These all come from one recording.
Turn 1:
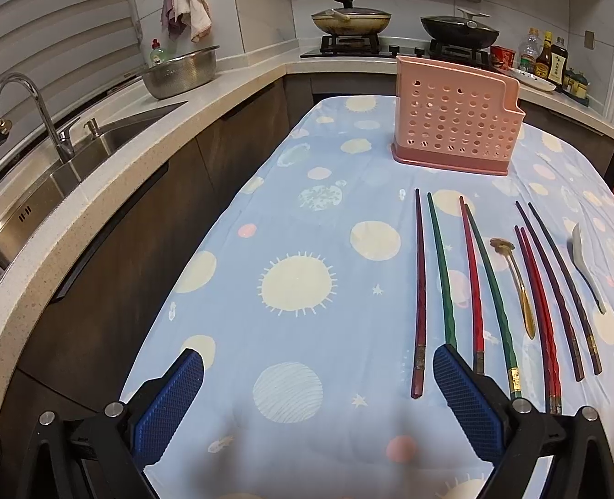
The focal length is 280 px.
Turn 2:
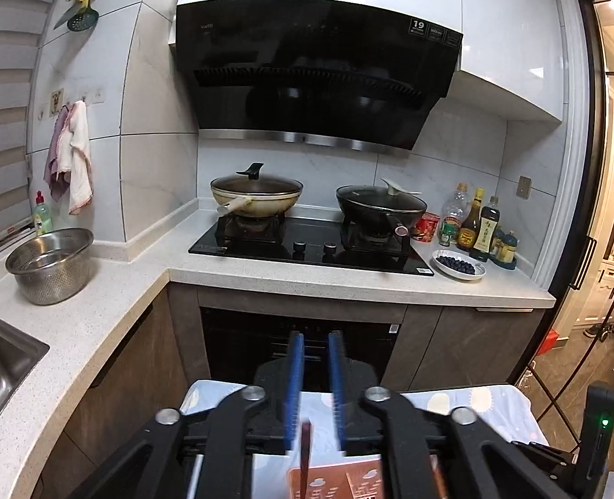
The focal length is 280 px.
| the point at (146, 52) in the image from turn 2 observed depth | 56.2 centimetres. |
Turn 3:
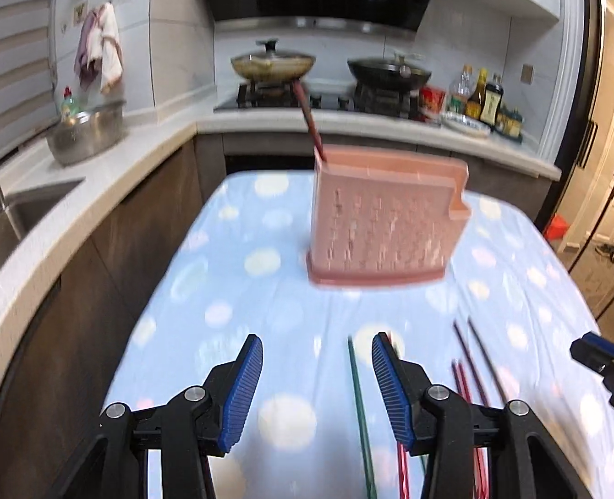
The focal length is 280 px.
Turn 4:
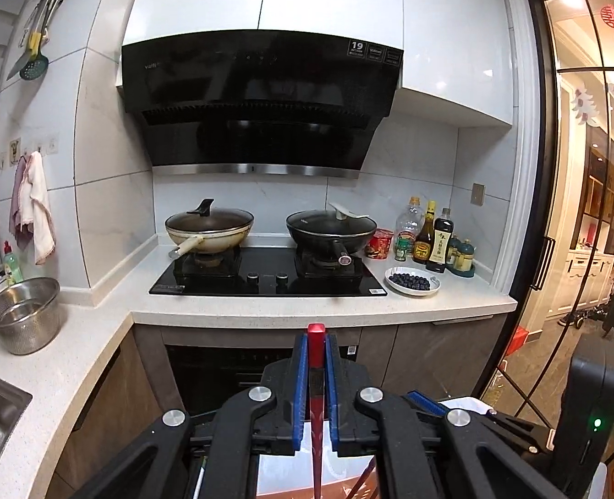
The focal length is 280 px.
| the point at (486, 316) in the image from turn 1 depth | 19.7 centimetres. |
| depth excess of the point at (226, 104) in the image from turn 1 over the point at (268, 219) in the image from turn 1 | 25.1 centimetres. |
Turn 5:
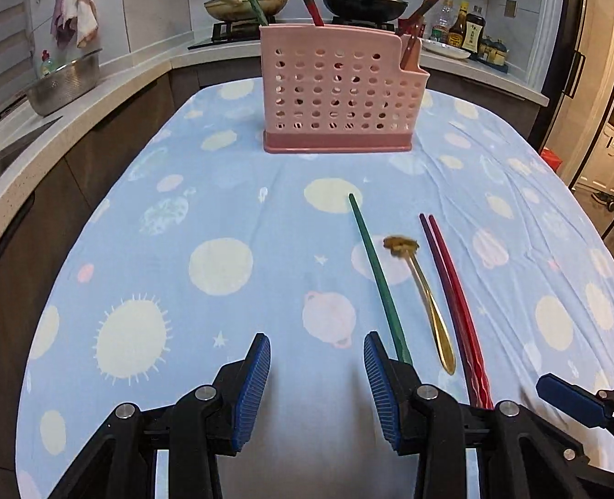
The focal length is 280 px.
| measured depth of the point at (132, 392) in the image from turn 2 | 51.2 centimetres. |
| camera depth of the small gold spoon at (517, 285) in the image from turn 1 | 21.2 centimetres. |
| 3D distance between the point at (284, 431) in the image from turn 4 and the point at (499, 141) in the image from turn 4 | 128.9 centimetres. |
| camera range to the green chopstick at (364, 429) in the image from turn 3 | 20.1 centimetres. |
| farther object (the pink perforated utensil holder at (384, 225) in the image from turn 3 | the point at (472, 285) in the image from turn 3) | The point at (472, 285) in the image from turn 3. |
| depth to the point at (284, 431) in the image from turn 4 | 6.4 centimetres. |
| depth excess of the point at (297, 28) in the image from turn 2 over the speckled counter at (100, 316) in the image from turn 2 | 17.6 centimetres. |
